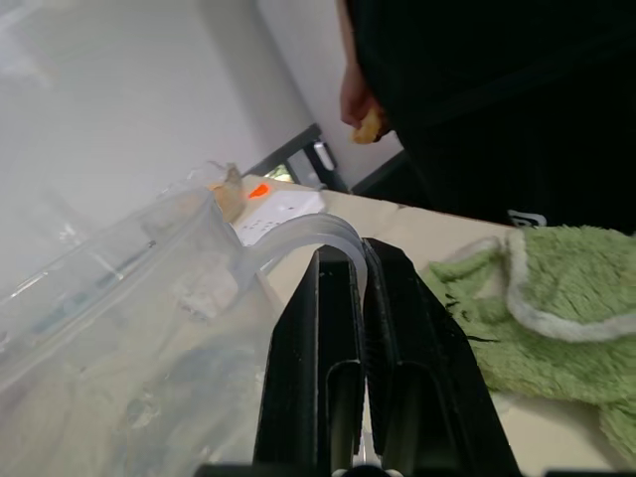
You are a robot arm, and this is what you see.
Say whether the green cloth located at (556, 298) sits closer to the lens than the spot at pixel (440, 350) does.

No

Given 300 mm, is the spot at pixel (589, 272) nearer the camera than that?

Yes

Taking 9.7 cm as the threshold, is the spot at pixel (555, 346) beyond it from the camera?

Yes

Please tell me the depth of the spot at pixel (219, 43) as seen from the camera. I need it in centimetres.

80.8 cm

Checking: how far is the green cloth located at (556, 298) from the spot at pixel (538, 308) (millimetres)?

10 mm

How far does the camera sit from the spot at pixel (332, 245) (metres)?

0.084 m

